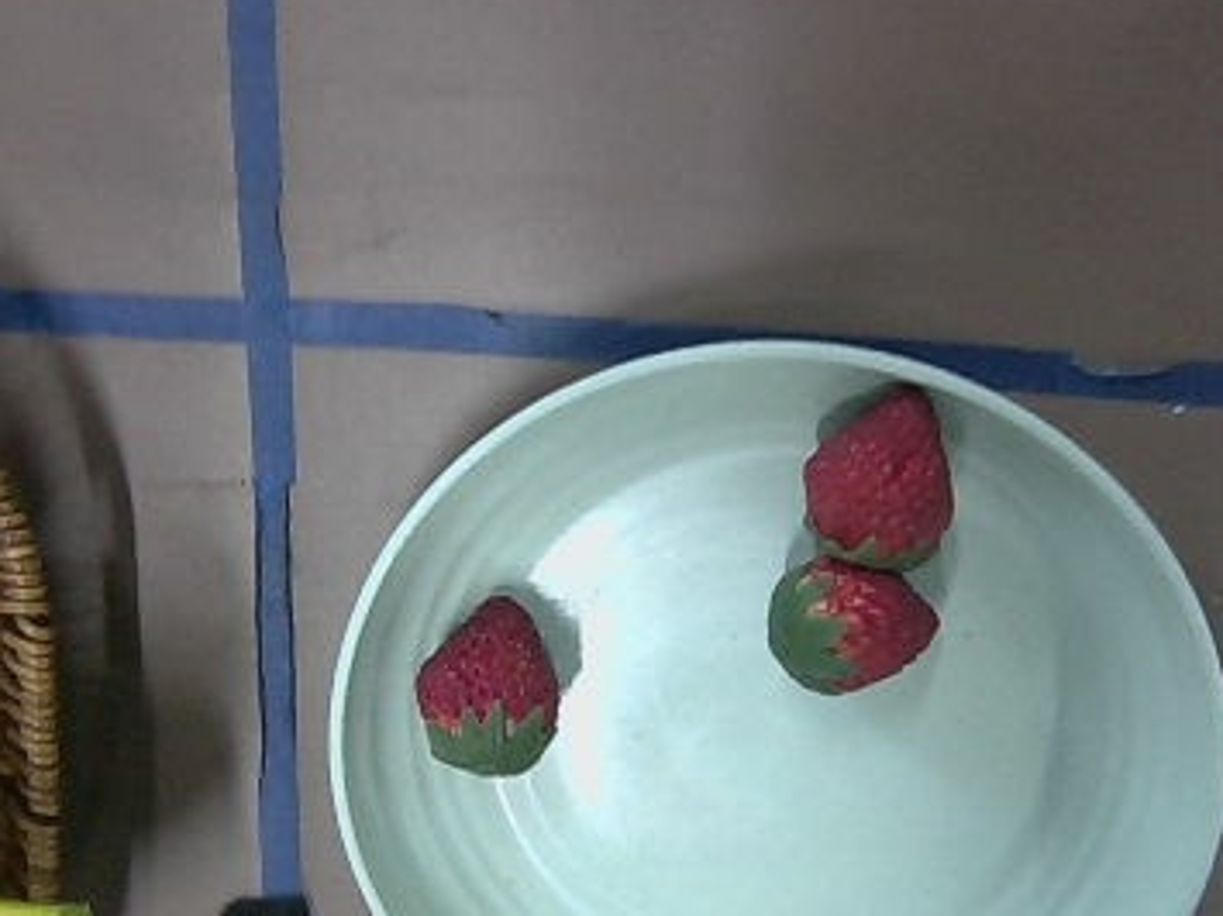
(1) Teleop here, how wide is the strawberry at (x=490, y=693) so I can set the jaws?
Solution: Roughly 3.2 cm.
